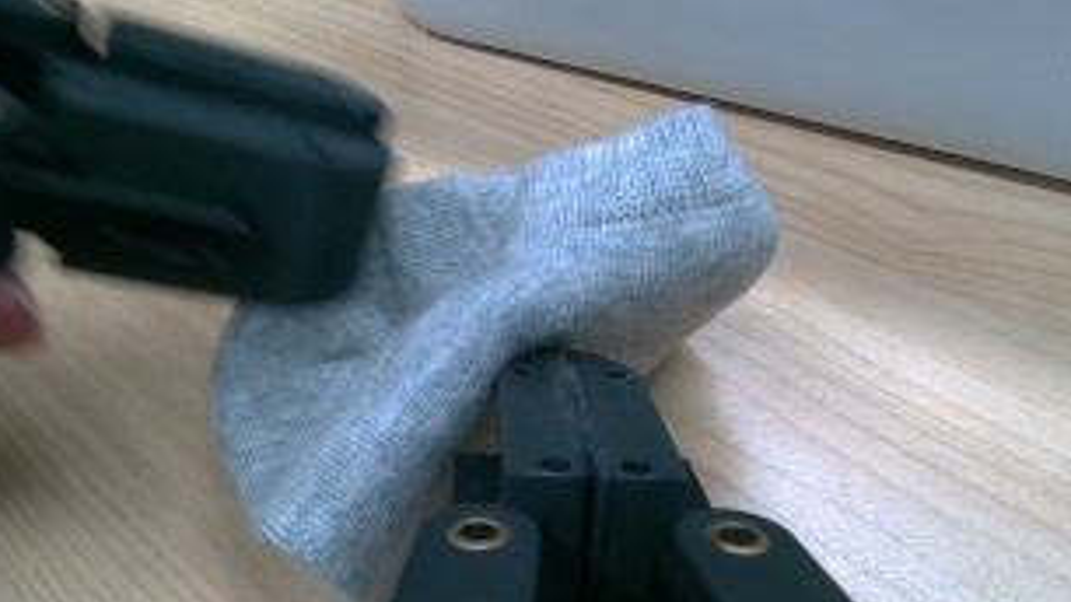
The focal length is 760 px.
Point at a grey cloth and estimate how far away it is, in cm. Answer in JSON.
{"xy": [586, 253], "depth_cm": 8.7}
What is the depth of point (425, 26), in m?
0.217
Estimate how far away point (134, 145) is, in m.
0.089
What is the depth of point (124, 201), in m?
0.090
